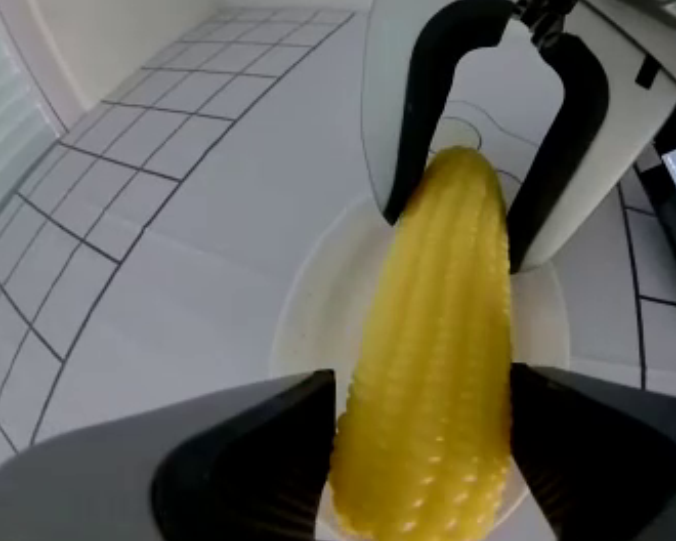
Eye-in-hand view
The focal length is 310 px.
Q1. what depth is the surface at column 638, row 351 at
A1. 0.11 meters

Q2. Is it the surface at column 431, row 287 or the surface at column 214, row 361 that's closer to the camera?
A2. the surface at column 431, row 287

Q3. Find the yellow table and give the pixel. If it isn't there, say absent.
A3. absent

